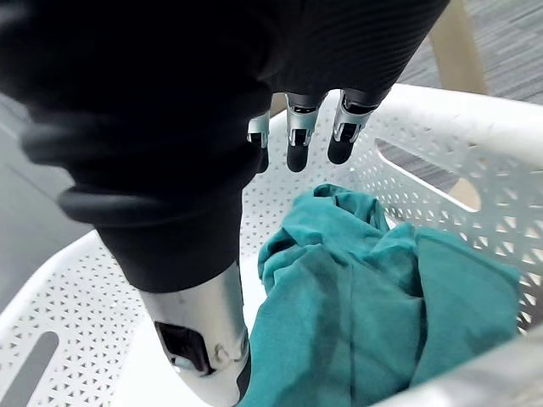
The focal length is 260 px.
Depth-wise, of the point at column 371, row 232 and the point at column 426, row 203, the nearer is the point at column 426, row 203.
Measured from the camera, the point at column 495, row 122 is 14.4 centimetres away.
The camera is separated from the point at column 361, row 56 by 7.6 centimetres.
A string stretched from the point at column 495, row 122 to the point at column 371, row 232 would measure 12.2 centimetres.
The depth gap between the point at column 176, row 313 and the farther point at column 276, row 263 is 17.7 centimetres.
From the lens, the point at column 413, row 181 is about 21.2 centimetres away.
In the real scene, the point at column 426, row 203 and the point at column 413, row 181 are separated by 2.0 centimetres, point to point.
